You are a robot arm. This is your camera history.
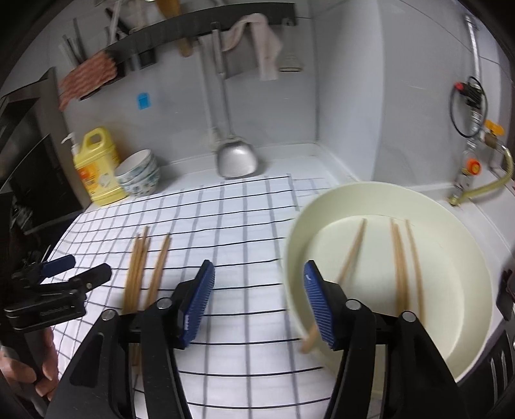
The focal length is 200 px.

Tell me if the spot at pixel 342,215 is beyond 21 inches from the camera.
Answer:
no
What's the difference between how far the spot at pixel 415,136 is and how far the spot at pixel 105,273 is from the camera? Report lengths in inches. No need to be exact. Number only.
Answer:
4
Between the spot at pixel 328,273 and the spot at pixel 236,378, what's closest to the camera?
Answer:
spot at pixel 236,378
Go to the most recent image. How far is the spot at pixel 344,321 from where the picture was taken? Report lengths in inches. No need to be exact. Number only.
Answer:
3
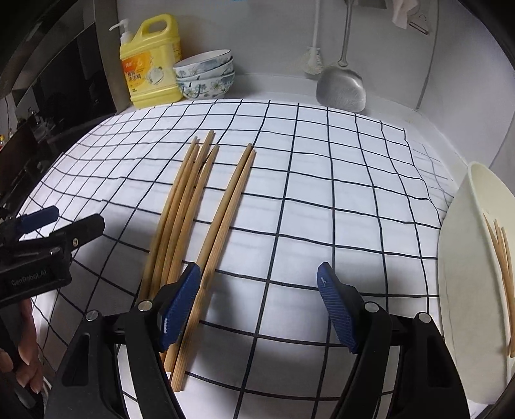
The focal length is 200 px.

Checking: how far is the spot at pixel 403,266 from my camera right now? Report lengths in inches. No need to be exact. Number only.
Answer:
5
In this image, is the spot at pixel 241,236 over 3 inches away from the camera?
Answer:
yes
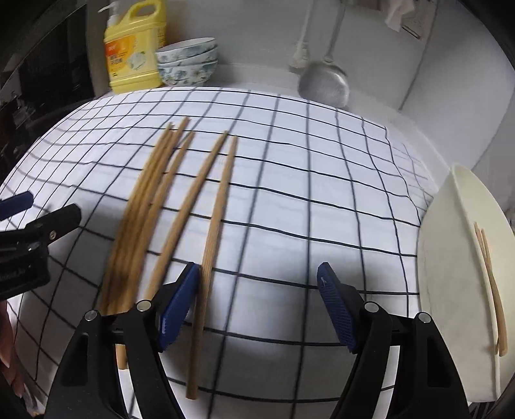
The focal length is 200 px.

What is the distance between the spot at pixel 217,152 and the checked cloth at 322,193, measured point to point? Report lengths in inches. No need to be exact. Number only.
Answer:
4
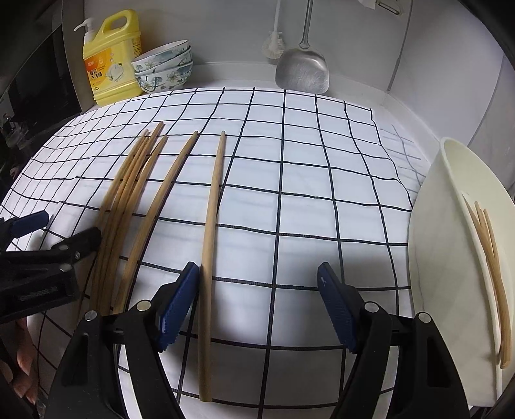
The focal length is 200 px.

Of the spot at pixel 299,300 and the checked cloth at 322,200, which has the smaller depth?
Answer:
spot at pixel 299,300
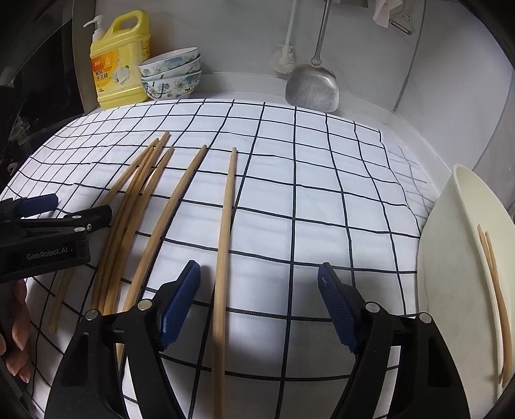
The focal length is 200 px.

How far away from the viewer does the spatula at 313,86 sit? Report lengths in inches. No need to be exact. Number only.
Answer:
11
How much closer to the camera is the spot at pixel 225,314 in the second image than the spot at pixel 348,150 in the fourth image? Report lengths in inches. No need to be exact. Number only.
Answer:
4
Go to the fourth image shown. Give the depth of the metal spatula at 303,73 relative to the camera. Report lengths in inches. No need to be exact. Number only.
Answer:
11
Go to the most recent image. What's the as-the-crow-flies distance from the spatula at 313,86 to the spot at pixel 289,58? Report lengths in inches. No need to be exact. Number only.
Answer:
4
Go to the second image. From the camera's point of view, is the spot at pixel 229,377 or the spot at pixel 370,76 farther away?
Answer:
spot at pixel 370,76
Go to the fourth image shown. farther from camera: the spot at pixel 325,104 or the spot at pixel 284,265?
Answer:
spot at pixel 325,104
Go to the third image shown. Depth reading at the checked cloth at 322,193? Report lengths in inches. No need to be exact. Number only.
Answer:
7
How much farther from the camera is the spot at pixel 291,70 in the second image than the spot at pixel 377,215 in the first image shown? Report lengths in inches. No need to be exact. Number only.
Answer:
3
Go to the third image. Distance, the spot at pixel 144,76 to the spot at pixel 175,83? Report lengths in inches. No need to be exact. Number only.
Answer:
4
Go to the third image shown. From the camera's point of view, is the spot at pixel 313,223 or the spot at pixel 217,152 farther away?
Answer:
spot at pixel 217,152
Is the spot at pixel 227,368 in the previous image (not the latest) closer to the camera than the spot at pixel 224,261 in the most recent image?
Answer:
yes
